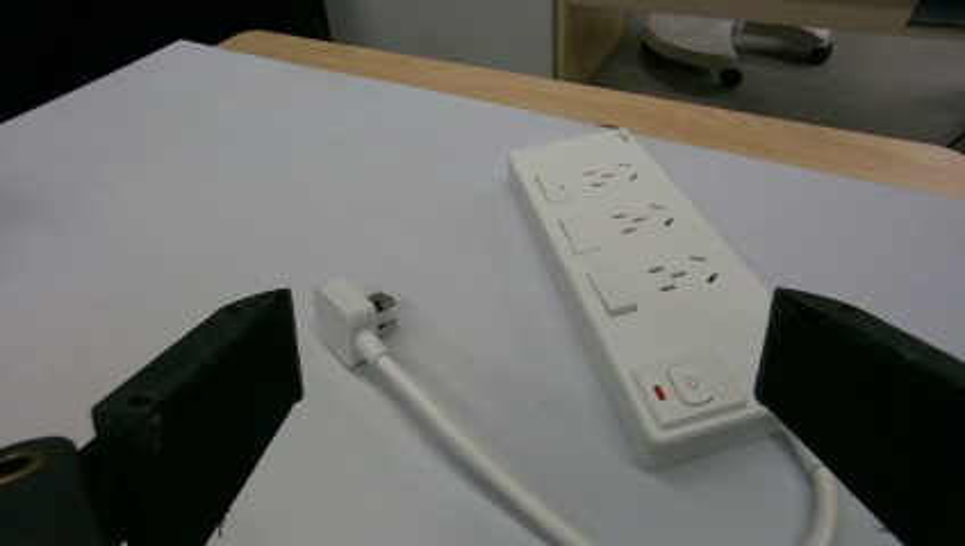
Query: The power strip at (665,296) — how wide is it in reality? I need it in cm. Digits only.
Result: 8.8
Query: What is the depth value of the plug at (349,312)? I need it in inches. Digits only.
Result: 9.1
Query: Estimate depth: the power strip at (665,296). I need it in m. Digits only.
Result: 0.235
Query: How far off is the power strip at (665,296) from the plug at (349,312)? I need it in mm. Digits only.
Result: 150
